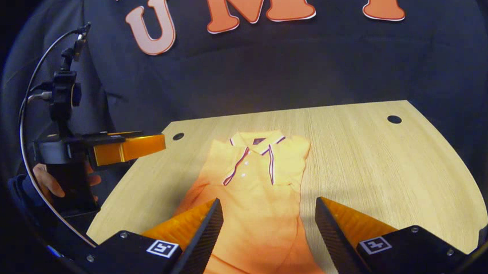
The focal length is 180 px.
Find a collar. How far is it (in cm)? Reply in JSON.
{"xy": [243, 139], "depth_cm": 58.3}
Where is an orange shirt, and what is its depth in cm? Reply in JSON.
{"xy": [253, 250], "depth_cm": 26.5}
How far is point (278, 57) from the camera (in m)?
0.574
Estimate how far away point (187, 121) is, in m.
0.802
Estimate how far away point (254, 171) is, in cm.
45.1
